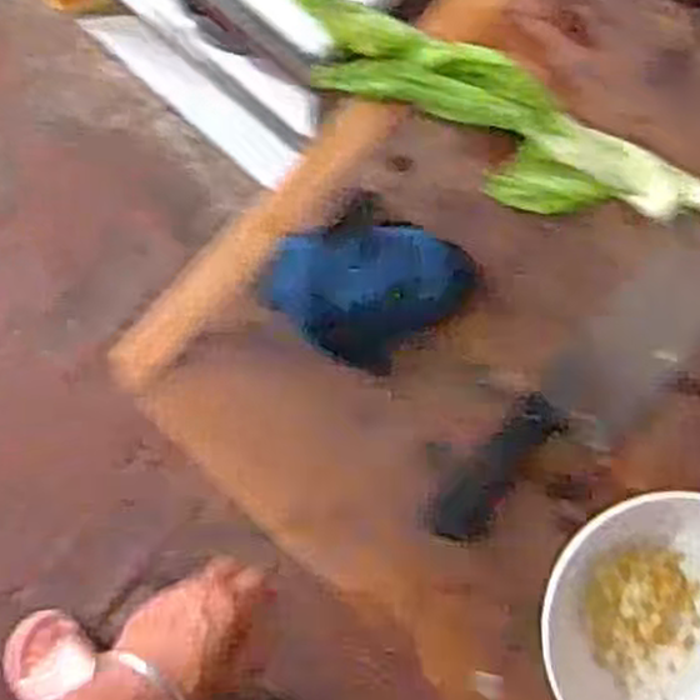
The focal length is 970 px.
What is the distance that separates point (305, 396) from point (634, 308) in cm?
23.3

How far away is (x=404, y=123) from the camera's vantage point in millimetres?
646

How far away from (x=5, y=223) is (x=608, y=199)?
102.2 cm

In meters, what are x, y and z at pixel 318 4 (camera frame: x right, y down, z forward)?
(-0.022, -0.241, 0.654)

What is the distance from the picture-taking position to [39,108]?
140.4cm

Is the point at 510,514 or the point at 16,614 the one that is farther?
the point at 16,614

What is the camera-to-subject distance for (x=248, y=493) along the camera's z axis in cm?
64.0

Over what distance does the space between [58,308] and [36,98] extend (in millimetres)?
315

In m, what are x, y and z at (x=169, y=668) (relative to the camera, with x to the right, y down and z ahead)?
(-0.089, 0.156, 0.491)

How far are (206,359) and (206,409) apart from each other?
0.033 metres

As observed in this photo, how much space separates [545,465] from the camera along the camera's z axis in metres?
0.650

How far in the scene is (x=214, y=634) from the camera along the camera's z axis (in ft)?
1.685

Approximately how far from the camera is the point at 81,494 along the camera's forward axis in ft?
4.476

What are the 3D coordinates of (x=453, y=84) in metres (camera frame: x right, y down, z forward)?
(0.070, -0.182, 0.647)

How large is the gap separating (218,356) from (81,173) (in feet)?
2.850

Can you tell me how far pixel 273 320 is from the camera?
646 millimetres

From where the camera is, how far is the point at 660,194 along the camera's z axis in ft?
2.141

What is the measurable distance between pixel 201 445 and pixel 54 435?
805 mm

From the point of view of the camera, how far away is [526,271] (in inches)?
25.78

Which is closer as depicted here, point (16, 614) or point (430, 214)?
point (430, 214)
